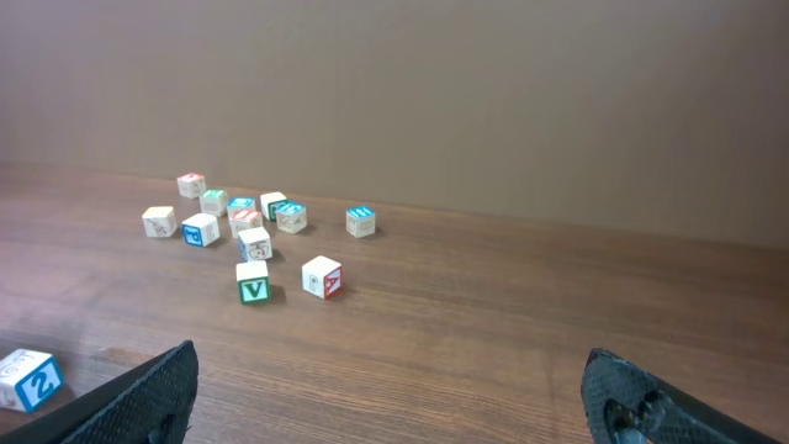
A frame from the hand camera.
The tool-frame vertical offset from the gripper line to the blue-printed cube at (31, 376) comes out to fourteen centimetres down.
Measured left/right from the fingertips, the blue-printed cube at (31, 376) sits twenty-five centimetres left.
